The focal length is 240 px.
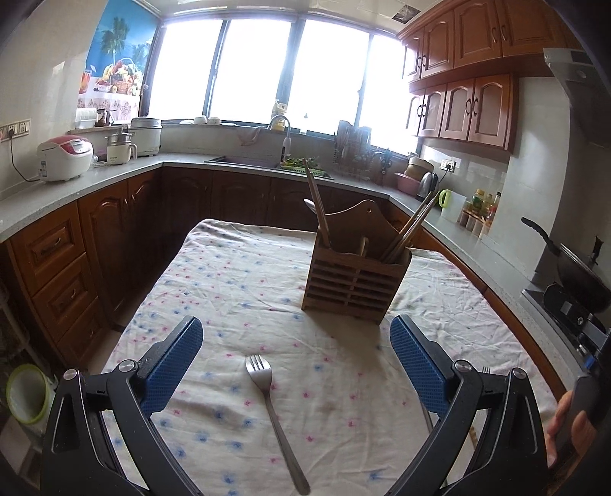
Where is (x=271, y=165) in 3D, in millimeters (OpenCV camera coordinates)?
(-161, -611, 1612)

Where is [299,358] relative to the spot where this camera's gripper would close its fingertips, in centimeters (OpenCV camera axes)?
(0.8, 10.6, 15.6)

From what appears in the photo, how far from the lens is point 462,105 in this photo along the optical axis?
0.896m

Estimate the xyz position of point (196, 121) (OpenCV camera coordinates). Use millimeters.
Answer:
(-804, -1075, 1627)

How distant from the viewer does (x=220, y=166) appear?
124.6 centimetres

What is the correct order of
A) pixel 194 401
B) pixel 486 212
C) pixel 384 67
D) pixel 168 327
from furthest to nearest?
pixel 384 67 → pixel 486 212 → pixel 168 327 → pixel 194 401

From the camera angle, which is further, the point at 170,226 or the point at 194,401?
the point at 170,226

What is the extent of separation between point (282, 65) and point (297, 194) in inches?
50.60

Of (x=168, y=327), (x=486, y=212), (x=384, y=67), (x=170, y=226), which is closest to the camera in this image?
(x=168, y=327)

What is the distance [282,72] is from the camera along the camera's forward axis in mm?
1580

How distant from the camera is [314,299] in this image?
369 mm

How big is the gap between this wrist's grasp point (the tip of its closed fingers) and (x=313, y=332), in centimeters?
22.1

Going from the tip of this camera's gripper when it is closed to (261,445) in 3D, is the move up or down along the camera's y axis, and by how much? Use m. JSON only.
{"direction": "down", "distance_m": 0.157}

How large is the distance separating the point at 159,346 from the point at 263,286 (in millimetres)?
337

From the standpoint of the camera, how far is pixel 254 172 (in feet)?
4.140

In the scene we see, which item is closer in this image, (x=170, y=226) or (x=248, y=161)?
(x=170, y=226)

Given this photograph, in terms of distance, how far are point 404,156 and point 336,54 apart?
112.2 centimetres

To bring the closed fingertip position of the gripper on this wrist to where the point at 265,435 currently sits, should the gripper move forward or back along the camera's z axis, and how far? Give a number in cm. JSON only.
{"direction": "forward", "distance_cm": 5.2}

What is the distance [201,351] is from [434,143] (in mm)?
2068

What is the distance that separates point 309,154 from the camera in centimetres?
172.0

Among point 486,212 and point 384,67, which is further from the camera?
point 384,67

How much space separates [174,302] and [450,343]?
48.1 centimetres

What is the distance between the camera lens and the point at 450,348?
12.83 inches

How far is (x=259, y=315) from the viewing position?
34.6cm

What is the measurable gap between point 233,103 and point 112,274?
5.408 feet

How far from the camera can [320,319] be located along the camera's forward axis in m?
0.363

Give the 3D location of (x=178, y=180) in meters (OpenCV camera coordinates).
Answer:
(-0.705, -0.427, 1.273)
